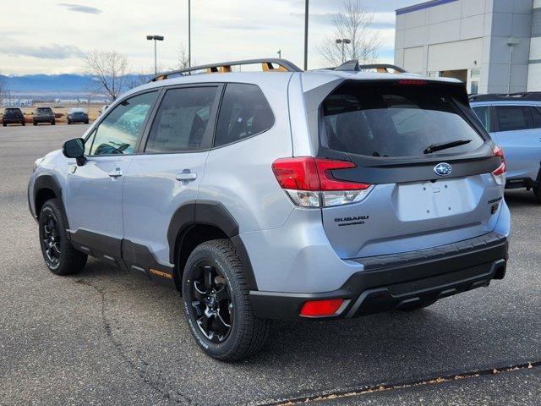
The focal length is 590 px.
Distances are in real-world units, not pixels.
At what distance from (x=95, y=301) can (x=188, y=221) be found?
168cm

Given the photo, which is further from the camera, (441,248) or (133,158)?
(133,158)

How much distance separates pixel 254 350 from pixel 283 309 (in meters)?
0.52

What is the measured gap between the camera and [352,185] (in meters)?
3.08

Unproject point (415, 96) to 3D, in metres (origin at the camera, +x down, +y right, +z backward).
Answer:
(-0.66, 0.90, -3.66)

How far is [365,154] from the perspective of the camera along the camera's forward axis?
10.6 ft

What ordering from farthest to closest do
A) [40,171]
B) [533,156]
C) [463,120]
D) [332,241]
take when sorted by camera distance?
[533,156] → [40,171] → [463,120] → [332,241]

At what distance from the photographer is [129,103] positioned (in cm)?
477

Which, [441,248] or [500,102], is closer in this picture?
[441,248]

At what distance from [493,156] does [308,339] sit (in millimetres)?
1739

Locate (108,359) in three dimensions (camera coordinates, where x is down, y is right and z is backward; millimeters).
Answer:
(1002, -1034, -3770)

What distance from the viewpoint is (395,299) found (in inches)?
125

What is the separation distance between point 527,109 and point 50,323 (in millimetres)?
8186

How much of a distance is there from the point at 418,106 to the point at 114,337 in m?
2.58

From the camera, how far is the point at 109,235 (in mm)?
4648

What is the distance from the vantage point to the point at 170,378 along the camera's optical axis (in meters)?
3.53

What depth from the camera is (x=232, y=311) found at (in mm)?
3510

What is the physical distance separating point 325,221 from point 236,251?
66cm

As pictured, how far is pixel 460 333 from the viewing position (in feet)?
13.8

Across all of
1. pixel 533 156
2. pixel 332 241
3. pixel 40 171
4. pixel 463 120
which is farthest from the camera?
pixel 533 156

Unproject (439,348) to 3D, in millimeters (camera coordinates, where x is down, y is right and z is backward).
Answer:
(977, 1142, -3975)

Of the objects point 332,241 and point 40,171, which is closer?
point 332,241

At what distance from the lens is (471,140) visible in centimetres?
374
